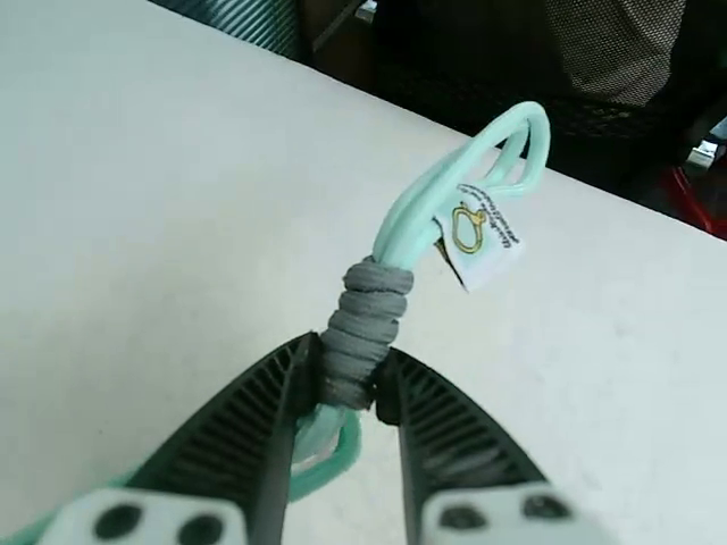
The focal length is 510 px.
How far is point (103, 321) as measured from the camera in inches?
13.98

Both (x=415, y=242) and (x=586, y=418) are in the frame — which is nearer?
(x=415, y=242)

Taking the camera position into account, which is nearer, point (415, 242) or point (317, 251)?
point (415, 242)

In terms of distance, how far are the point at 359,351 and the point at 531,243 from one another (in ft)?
1.051

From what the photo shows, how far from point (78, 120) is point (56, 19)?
14.1 centimetres

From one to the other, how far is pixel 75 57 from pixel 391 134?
0.985ft

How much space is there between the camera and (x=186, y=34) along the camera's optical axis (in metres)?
0.498

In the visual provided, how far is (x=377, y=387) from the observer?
5.03 inches

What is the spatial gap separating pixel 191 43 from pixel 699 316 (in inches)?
19.90

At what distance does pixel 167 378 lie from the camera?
0.341 meters

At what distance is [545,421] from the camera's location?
13.81 inches

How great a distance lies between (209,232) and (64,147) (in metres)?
0.149

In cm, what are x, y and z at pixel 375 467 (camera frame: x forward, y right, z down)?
(32.6, 0.1, 12.4)

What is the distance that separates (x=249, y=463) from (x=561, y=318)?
0.341 m

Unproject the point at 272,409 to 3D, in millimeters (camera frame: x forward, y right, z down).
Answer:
(105, -21, 28)

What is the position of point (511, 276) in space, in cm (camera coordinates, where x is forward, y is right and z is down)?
(40.1, 10.8, 0.3)

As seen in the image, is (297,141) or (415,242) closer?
(415,242)

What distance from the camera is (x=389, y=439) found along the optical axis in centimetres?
33.3

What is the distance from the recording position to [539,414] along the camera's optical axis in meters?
0.352

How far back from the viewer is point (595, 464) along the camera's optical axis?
0.341 metres

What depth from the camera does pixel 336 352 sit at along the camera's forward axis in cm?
13.0

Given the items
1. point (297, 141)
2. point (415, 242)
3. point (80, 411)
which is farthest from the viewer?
point (297, 141)

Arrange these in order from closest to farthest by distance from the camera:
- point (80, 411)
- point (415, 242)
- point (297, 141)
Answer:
point (415, 242)
point (80, 411)
point (297, 141)
